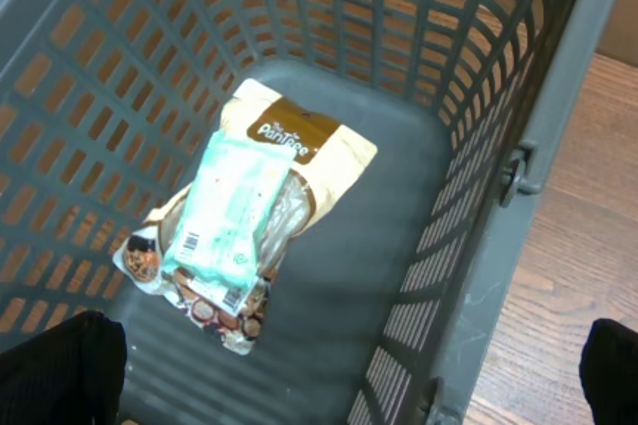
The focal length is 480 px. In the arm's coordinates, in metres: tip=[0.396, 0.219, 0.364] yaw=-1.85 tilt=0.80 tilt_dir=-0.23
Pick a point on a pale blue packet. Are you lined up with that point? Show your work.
Pale blue packet: at (245, 164)
Going straight down, the gripper lands at: (362, 342)
Offset right in the image ~ -0.102 m
Offset up in the image ~ 0.145 m
Image right, in the arm's axes = (cos(yaw), sin(yaw)) = (cos(-1.85), sin(-1.85)) = (-0.276, -0.961)
Image up, in the arm's axes = (-sin(yaw), cos(yaw)) = (0.961, -0.276)
Move = offset right * image right + offset up * image up = -0.102 * (-0.276, -0.961) + 0.145 * (0.961, -0.276) = (0.167, 0.058) m
Goal = tip + move = (0.396, 0.219) + (0.167, 0.058) = (0.563, 0.277) m
Length of the move = sqrt(0.167**2 + 0.058**2) = 0.177 m
Lined up (within 0.02 m)? 0.177 >= 0.02, so no
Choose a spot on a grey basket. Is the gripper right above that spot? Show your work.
Grey basket: at (412, 14)
Going straight down, the gripper lands at: (362, 342)
Offset right in the image ~ 0.038 m
Offset up in the image ~ 0.233 m
Image right, in the arm's axes = (cos(yaw), sin(yaw)) = (cos(-1.85), sin(-1.85)) = (-0.276, -0.961)
Image up, in the arm's axes = (-sin(yaw), cos(yaw)) = (0.961, -0.276)
Move = offset right * image right + offset up * image up = 0.038 * (-0.276, -0.961) + 0.233 * (0.961, -0.276) = (0.213, -0.101) m
Goal = tip + move = (0.396, 0.219) + (0.213, -0.101) = (0.609, 0.118) m
Length of the move = sqrt(0.213**2 + (-0.101)**2) = 0.236 m
Lined up (within 0.02 m)? 0.236 >= 0.02, so no
